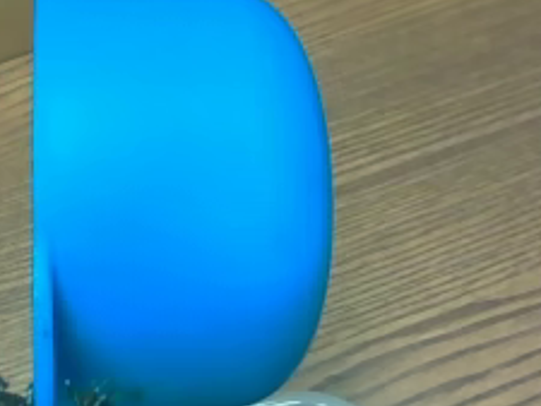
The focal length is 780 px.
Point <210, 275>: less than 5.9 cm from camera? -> No.
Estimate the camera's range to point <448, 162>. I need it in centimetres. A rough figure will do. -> Approx. 47 cm.
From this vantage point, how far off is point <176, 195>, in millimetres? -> Approx. 85 mm.
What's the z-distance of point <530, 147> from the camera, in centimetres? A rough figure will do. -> Approx. 47 cm.
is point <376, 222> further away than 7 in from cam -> Yes.
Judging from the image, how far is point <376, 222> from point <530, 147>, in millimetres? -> Approx. 96 mm.
